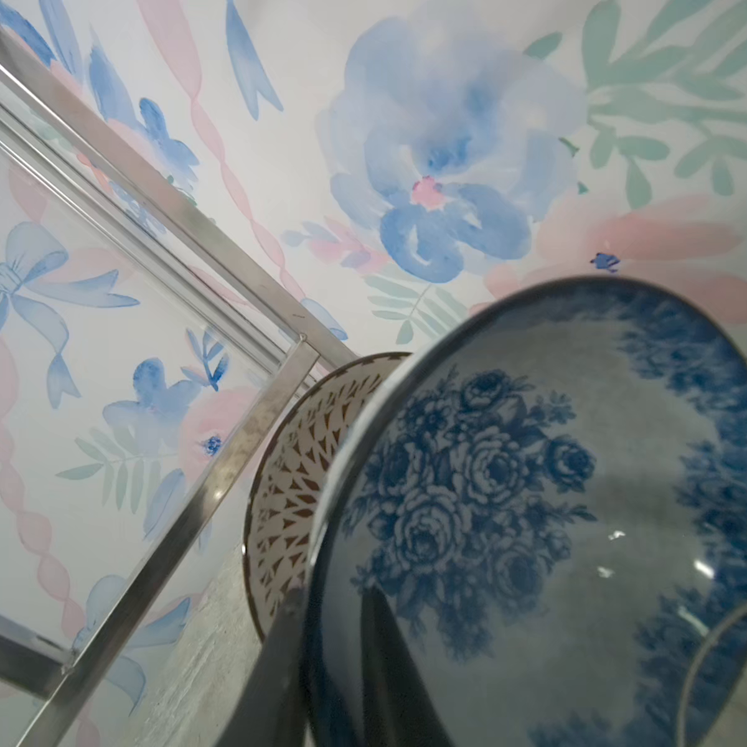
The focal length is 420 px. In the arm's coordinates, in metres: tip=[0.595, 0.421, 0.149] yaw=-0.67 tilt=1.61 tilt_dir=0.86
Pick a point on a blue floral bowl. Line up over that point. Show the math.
Blue floral bowl: at (548, 522)
Going straight down, the gripper lands at: (406, 659)
Error right in the image ~ 0.041 m
Error up in the image ~ 0.029 m
Image right, in the arm's axes = (cos(yaw), sin(yaw)) = (cos(-0.67), sin(-0.67)) = (0.784, -0.621)
Image up, in the arm's axes = (-sin(yaw), cos(yaw)) = (0.621, 0.784)
Move = error right * image right + error up * image up = 0.041 * (0.784, -0.621) + 0.029 * (0.621, 0.784) = (0.050, -0.003) m
New position = tip + move = (0.595, 0.421) + (0.050, -0.003) = (0.645, 0.418) m
Length of the move = sqrt(0.050**2 + (-0.003)**2) = 0.050 m
Lined up before moving (within 0.02 m)? 0.050 >= 0.02, so no
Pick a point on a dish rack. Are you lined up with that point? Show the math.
Dish rack: at (4, 642)
Going straight down, the gripper lands at: (406, 659)
Error right in the image ~ -0.122 m
Error up in the image ~ 0.032 m
Image right, in the arm's axes = (cos(yaw), sin(yaw)) = (cos(-0.67), sin(-0.67)) = (0.784, -0.621)
Image up, in the arm's axes = (-sin(yaw), cos(yaw)) = (0.621, 0.784)
Move = error right * image right + error up * image up = -0.122 * (0.784, -0.621) + 0.032 * (0.621, 0.784) = (-0.076, 0.101) m
New position = tip + move = (0.595, 0.421) + (-0.076, 0.101) = (0.519, 0.522) m
Length of the move = sqrt((-0.076)**2 + 0.101**2) = 0.126 m
Lined up (within 0.02 m)? 0.126 >= 0.02, so no
